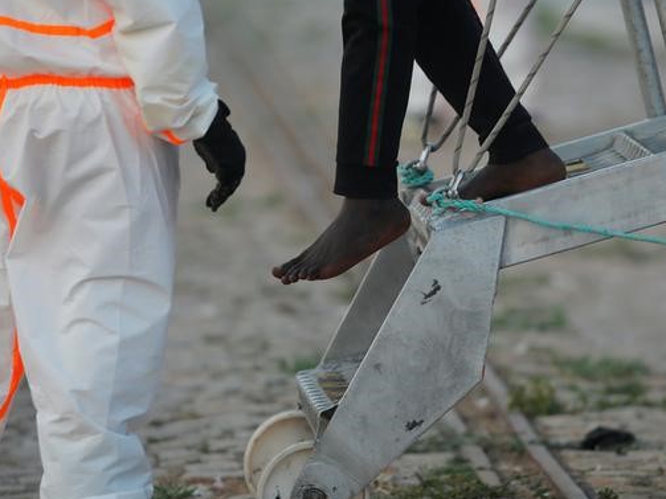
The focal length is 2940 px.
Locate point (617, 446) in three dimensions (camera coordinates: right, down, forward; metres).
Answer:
(1.09, 0.75, 11.21)

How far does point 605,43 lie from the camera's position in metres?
32.1

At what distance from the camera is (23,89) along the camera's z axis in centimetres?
742

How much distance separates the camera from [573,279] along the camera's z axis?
1712cm

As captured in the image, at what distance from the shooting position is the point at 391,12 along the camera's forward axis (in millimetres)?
7342

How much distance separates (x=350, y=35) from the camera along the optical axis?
24.7 ft

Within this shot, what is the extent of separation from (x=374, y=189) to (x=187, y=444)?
13.5 ft

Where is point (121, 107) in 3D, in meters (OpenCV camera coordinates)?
(-0.54, -0.36, 7.49)

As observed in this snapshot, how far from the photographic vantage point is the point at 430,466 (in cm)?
1064

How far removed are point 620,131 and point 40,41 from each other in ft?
6.72

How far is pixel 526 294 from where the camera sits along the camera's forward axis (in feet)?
54.1

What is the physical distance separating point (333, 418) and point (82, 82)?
1.07m

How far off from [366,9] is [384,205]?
553 mm

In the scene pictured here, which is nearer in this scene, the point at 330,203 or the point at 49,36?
the point at 49,36

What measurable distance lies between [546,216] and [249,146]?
15257 mm

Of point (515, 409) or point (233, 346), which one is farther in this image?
point (233, 346)

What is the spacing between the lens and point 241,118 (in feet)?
79.2

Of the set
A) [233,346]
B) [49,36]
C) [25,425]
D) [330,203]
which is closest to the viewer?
[49,36]

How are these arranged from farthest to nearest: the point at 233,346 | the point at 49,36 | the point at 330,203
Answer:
the point at 330,203 > the point at 233,346 > the point at 49,36

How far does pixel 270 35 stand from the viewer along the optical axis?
31.1 meters

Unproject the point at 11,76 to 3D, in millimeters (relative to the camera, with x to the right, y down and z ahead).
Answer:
(-817, -440, 7463)

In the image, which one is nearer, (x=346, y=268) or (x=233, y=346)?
(x=346, y=268)

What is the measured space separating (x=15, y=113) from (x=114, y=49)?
31 cm
